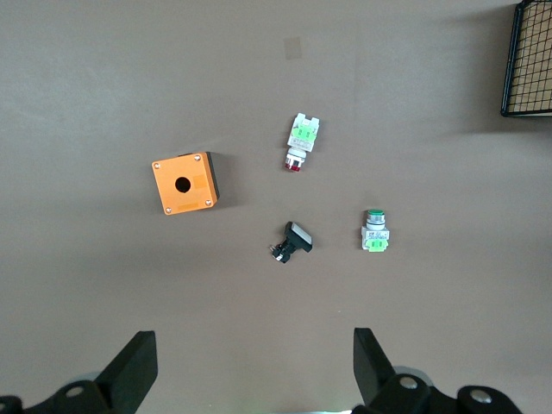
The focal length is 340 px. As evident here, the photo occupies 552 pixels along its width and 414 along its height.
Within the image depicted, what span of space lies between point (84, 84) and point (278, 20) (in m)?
0.30

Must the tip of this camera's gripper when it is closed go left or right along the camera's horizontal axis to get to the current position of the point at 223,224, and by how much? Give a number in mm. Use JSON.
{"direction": "left", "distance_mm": 79}

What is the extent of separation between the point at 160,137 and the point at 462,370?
673 millimetres

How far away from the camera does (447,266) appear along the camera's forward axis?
568 millimetres

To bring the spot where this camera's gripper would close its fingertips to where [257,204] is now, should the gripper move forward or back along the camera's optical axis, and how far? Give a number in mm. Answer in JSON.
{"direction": "forward", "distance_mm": 374}

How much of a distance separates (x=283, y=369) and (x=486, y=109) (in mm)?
553

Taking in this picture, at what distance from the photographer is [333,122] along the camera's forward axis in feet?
1.67

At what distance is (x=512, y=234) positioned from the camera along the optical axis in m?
0.56

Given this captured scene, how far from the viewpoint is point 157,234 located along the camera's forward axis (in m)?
0.55

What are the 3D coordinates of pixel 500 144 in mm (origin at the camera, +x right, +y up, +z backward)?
(350, 104, -522)

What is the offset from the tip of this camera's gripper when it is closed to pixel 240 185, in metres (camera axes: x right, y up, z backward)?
(-0.051, 0.103, -0.366)

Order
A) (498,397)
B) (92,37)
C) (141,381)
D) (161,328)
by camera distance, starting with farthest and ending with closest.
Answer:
(161,328), (92,37), (141,381), (498,397)

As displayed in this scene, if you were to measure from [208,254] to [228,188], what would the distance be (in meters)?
0.12

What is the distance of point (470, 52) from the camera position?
491mm

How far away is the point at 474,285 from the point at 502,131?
0.26 metres

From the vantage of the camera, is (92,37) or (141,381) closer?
(141,381)

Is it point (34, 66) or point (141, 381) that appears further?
point (34, 66)

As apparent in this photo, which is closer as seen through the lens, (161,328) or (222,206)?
(222,206)

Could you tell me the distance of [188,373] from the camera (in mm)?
609

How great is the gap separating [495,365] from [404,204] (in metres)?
0.36

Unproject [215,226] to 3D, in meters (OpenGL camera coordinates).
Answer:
(-0.103, -0.026, -0.545)

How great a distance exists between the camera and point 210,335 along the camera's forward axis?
0.59 meters

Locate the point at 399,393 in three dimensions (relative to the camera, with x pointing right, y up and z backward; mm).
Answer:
(36, -55, -99)

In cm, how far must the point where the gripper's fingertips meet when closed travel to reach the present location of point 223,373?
51.3

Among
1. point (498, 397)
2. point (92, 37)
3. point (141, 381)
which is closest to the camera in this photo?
point (498, 397)

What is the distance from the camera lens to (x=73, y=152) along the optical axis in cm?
51.3

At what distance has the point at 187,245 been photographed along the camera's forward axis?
551mm
